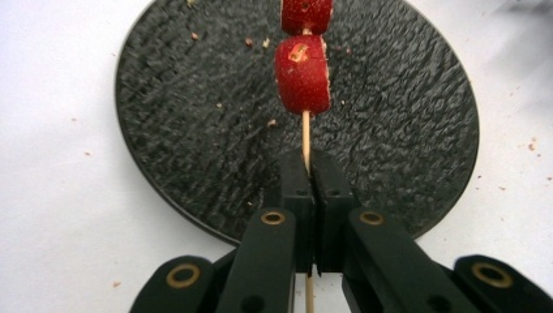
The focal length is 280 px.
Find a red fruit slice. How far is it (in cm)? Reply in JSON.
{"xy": [300, 59], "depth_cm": 9.3}
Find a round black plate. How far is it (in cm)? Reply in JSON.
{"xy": [198, 102], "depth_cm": 15.7}
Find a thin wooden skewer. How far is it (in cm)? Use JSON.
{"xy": [305, 128], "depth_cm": 10.2}
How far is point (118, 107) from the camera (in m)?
0.138
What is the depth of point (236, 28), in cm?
18.5
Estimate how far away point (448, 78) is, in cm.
18.1
